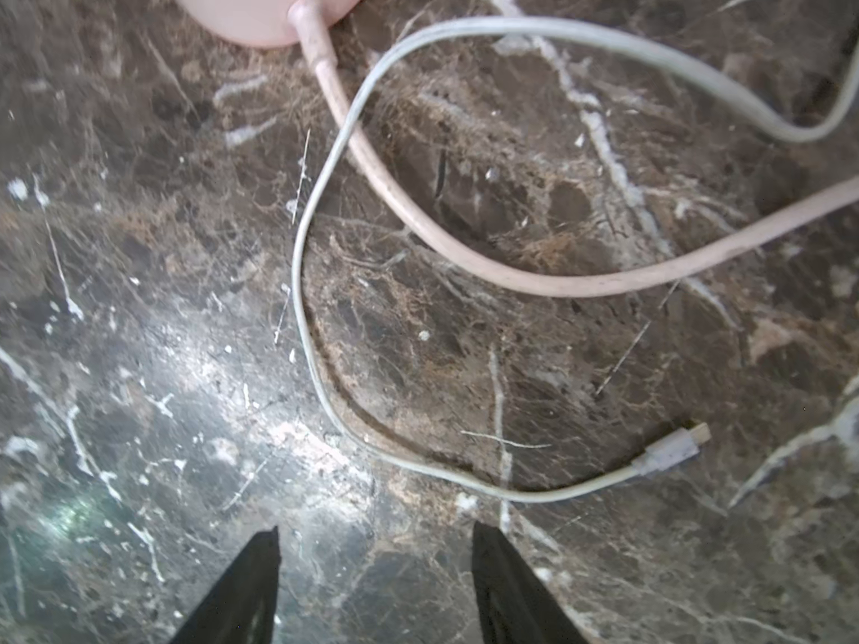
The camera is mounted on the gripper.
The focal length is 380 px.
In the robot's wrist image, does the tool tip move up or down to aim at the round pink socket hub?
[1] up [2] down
1
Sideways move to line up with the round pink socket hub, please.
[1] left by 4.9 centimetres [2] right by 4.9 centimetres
1
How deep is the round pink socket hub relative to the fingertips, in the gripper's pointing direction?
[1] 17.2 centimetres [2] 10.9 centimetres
2
